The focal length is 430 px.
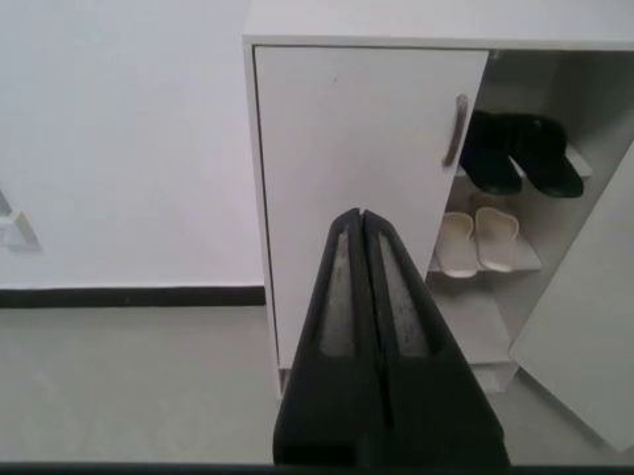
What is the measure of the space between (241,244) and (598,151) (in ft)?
2.229

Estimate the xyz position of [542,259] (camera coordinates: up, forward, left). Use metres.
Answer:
(-0.038, 0.758, -0.398)

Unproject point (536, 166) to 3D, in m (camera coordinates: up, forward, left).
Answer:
(0.101, 0.614, -0.314)

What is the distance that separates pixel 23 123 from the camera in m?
0.750

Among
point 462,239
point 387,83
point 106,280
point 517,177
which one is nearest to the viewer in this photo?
point 387,83

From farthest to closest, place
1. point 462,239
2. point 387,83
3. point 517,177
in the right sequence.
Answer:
point 462,239, point 517,177, point 387,83

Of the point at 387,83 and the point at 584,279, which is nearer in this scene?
the point at 387,83

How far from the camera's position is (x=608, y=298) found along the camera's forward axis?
2.072 feet

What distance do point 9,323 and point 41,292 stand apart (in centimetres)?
11.1

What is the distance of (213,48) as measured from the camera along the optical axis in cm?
67.6

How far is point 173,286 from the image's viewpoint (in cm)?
103.1

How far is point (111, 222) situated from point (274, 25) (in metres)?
0.639

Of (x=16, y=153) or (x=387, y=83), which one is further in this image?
(x=16, y=153)

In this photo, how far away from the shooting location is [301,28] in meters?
0.414

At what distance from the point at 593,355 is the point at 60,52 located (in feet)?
3.184

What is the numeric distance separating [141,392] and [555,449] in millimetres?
869

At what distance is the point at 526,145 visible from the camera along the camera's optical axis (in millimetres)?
642

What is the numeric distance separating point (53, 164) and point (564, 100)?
35.35 inches

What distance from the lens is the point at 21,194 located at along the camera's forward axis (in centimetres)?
84.7

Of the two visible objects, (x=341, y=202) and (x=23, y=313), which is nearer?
(x=341, y=202)

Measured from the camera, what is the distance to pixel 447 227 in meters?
0.792

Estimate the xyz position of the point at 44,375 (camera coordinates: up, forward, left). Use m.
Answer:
(-0.300, 0.944, 0.593)

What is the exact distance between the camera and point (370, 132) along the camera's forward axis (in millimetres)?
482
